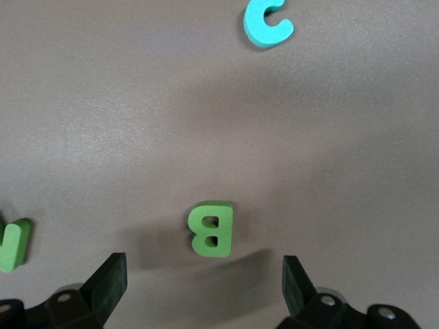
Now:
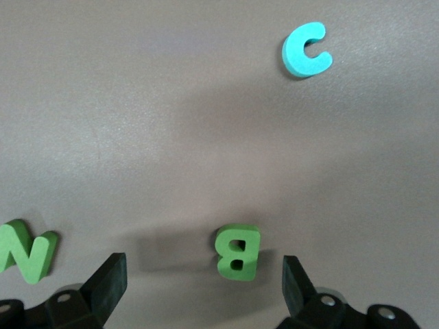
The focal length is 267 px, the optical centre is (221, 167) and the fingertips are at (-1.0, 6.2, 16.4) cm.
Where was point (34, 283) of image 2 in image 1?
[9, 271]
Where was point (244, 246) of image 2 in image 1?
[217, 222]
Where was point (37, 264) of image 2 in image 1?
[10, 252]
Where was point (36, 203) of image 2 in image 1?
[7, 192]
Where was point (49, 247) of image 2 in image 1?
[21, 234]
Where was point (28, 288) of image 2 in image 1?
[5, 277]
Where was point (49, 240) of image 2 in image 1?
[21, 227]
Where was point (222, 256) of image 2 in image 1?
[196, 233]
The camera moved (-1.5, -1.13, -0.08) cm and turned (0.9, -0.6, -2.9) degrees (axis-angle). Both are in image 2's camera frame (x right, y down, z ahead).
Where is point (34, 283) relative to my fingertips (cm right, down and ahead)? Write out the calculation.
In image 1: (9, 271)
Lens distortion: small
Without the rotation = (9, 271) rotated by (-0.9, 0.6, 2.9) degrees = (7, 264)
Parallax in x = 7 - 34 = -27 px
Pixels from centre = 7 - 221 = -214 px
Depth = (focal length · move right - pixels from centre · move ahead) / parallax = (267 · (-1.5) - (-214) · (-0.08)) / (-27) = (-400.5 - 17.12) / (-27) = -417.62 / (-27) = 15.5 cm
Right of the camera ≈ -11.0 cm
Down from the camera ≈ 6.8 cm
From the fingertips = (right, down, depth) - fingertips = (-11.0, 6.8, 15.5) - (-1.0, 6.2, 16.4) = (-10.0, 0.6, -0.9) cm
If I closed now, would that point be between the fingertips? no
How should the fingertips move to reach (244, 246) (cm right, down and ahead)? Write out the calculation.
In image 1: (217, 222)
Lens distortion: small
Without the rotation = (217, 222) rotated by (-0.9, 0.6, 2.9) degrees = (217, 226)
Parallax in x = 217 - 244 = -27 px
Pixels from centre = 217 - 221 = -4 px
Depth = (focal length · move right - pixels from centre · move ahead) / parallax = (267 · (-1.5) - (-4) · (-0.08)) / (-27) = (-400.5 - 0.32) / (-27) = -400.82 / (-27) = 14.8 cm
Right of the camera = (x - centre x) · depth / focal length = (244 - 221) · 14.8 / 267 = 1.3 cm
Down from the camera = (y - centre y) · depth / focal length = (246 - 167) · 14.8 / 267 = 4.4 cm
From the fingertips = (right, down, depth) - fingertips = (1.3, 4.4, 14.8) - (-1.0, 6.2, 16.4) = (2.3, -1.8, -1.6) cm
If I closed now, would that point be between the fingertips? no
